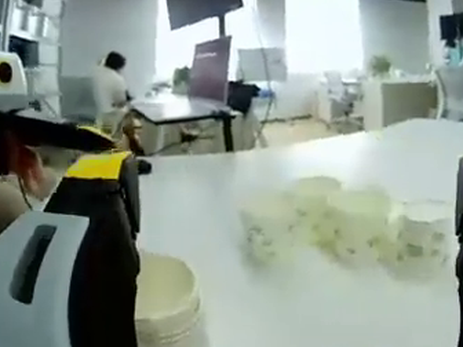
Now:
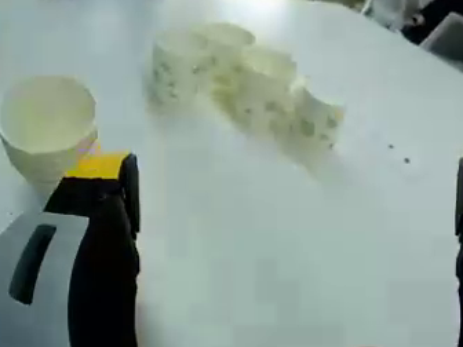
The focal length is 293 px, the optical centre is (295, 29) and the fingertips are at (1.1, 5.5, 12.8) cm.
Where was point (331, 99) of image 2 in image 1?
[432, 216]
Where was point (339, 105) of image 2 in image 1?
[442, 218]
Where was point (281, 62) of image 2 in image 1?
[374, 197]
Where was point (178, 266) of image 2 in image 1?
out of view
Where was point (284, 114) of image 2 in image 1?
[389, 245]
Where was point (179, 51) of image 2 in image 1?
[268, 213]
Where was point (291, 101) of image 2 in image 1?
[393, 230]
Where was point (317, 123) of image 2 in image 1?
[425, 243]
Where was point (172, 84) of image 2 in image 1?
[268, 244]
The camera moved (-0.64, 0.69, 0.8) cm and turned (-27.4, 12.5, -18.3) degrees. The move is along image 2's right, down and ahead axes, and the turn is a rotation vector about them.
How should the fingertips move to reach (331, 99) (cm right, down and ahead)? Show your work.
Same point in image 1: (432, 216)
Lens distortion: too large to triangulate
Depth by eye ≈ 30.0 cm
Right of the camera ≈ 3.8 cm
Down from the camera ≈ 7.5 cm
From the fingertips = (right, down, depth) - fingertips = (3.8, 7.5, 30.0) - (1.1, 5.5, 12.8) = (2.7, 2.0, 17.2) cm
Would closing now pinch that exact spot? no
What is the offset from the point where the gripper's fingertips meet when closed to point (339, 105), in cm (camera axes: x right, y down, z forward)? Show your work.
Same point in image 1: (442, 218)
Lens distortion: too large to triangulate
Depth by eye ≈ 29.2 cm
Right of the camera ≈ 4.5 cm
Down from the camera ≈ 7.9 cm
From the fingertips = (right, down, depth) - fingertips = (4.5, 7.9, 29.2) - (1.1, 5.5, 12.8) = (3.4, 2.4, 16.4) cm
Would closing now pinch that exact spot? no
